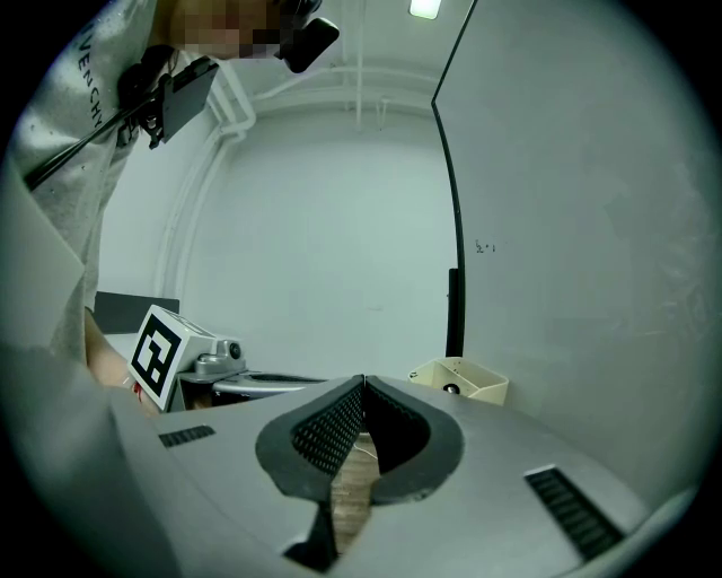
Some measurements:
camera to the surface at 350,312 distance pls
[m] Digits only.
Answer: 1.377
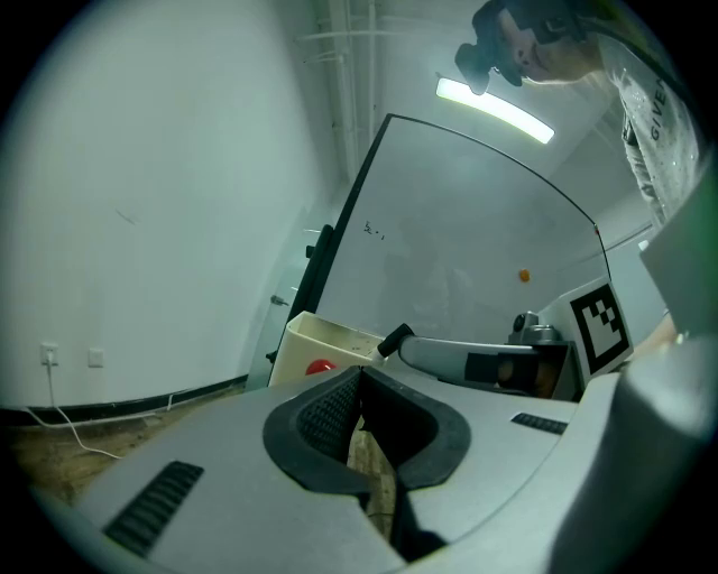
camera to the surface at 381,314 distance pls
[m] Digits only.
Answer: 0.291
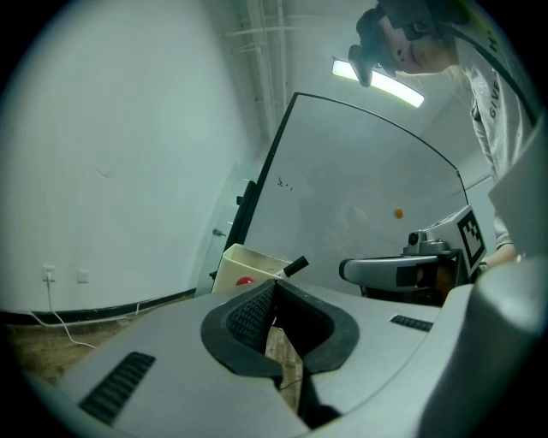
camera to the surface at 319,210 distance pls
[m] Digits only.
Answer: 0.330
